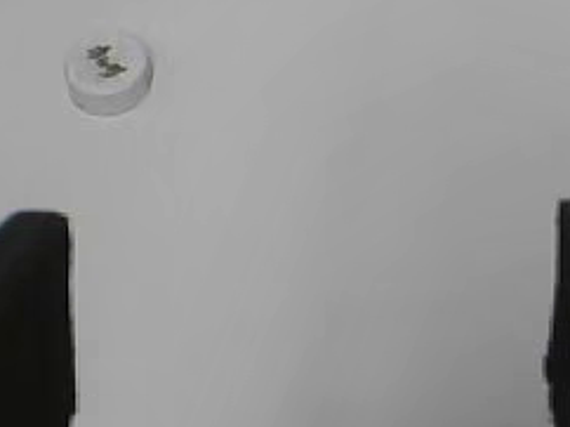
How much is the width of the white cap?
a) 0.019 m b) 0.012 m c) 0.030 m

c

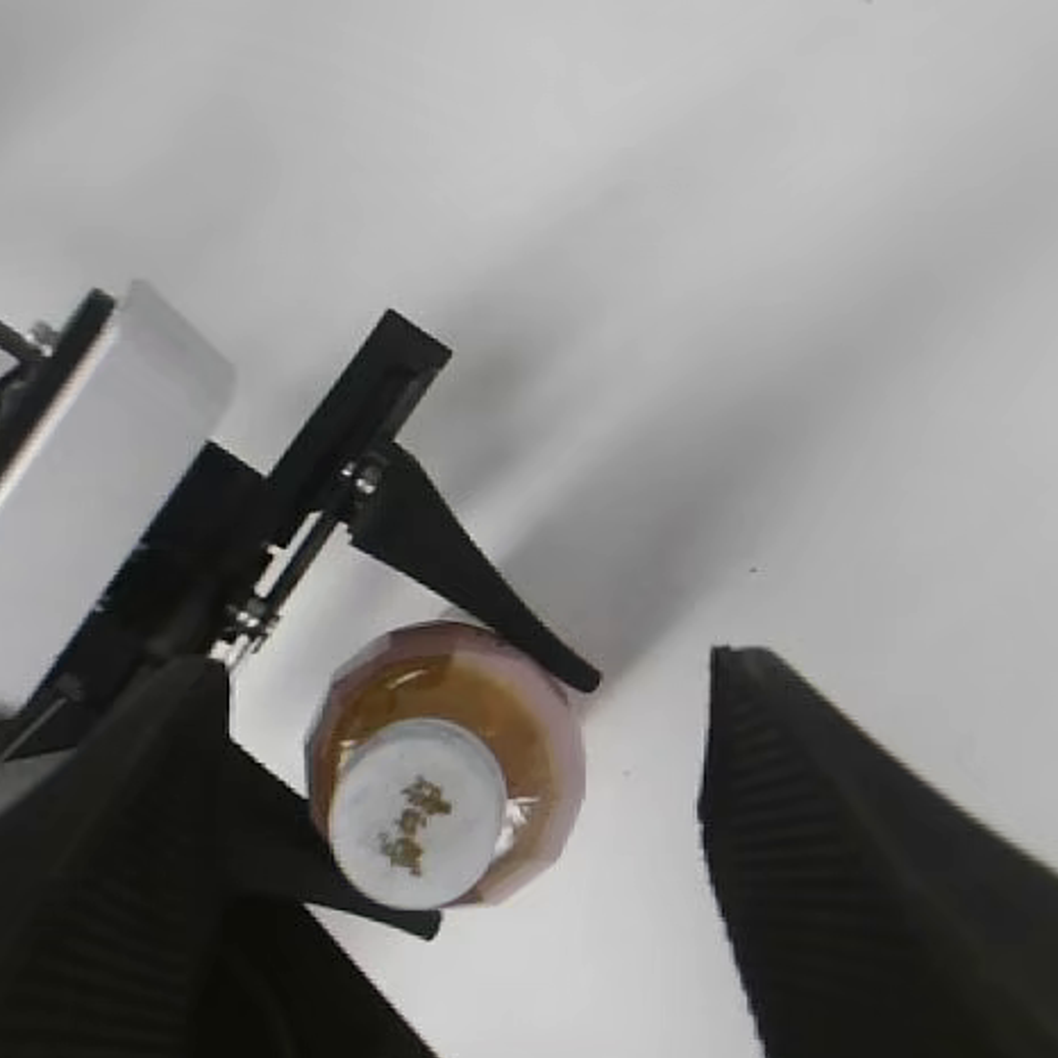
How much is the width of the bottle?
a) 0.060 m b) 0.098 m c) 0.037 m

a

